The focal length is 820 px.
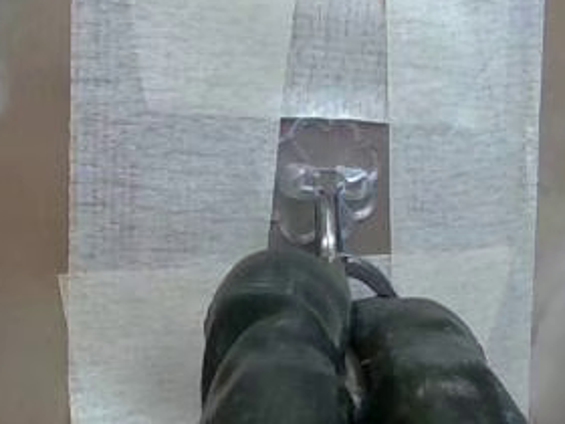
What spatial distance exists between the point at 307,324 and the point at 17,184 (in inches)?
2.31

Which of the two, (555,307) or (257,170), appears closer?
(257,170)

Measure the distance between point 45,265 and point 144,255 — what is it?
1.6 cm

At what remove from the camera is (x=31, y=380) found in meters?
0.129

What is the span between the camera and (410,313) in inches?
3.69

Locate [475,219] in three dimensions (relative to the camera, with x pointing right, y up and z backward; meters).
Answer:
(0.036, -0.001, -0.155)

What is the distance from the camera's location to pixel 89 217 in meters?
0.128

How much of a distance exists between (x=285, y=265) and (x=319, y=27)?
0.050 metres

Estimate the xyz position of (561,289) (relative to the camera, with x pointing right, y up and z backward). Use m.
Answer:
(0.057, -0.016, -0.169)

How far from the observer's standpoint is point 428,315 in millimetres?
92

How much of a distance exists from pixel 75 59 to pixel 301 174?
41 millimetres

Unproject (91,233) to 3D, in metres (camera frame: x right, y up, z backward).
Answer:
(-0.031, -0.003, -0.128)

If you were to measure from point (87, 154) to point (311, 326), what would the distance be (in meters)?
0.056

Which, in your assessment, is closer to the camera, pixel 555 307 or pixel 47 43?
pixel 47 43

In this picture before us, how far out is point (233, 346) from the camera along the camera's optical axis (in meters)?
0.083

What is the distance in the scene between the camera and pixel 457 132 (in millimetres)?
150

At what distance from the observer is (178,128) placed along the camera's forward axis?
0.427 feet

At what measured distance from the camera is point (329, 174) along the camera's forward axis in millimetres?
141

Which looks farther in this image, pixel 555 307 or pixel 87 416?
pixel 555 307

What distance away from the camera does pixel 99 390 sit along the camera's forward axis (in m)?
0.133
